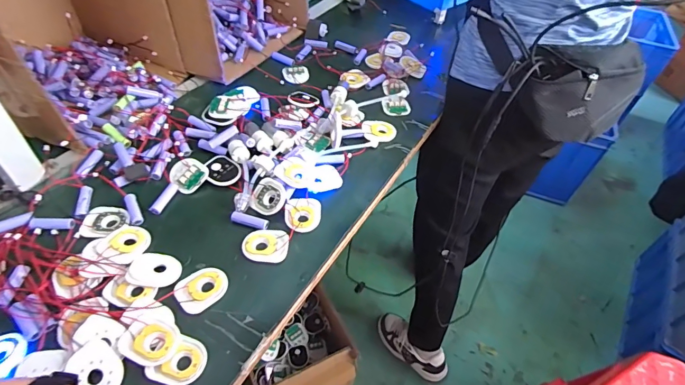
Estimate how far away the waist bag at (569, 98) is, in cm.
63.8
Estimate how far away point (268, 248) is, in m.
0.52
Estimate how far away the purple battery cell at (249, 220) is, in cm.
54.8
